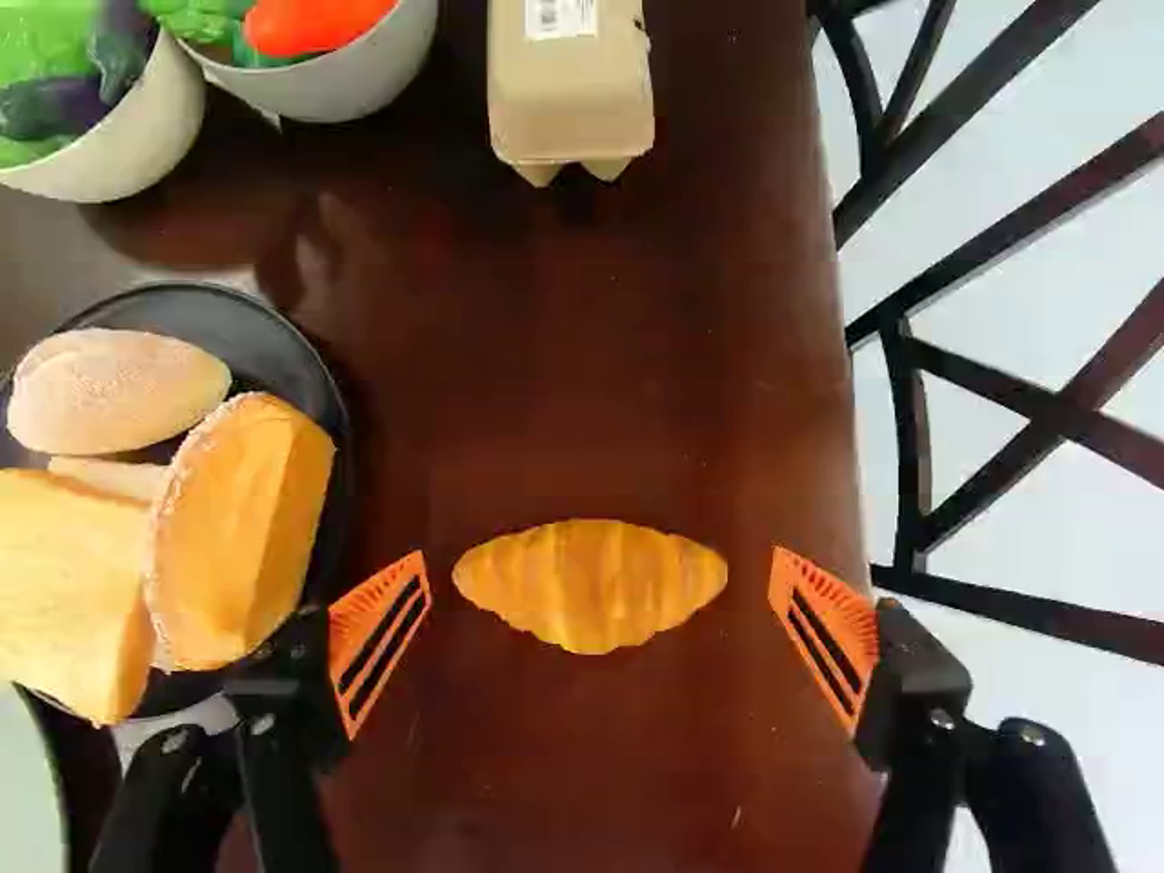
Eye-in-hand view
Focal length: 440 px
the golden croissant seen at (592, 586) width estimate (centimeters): 6.5
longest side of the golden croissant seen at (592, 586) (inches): 5.5
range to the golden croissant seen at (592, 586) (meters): 0.210
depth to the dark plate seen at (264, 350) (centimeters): 27.0
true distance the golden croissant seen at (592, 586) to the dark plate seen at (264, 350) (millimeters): 250
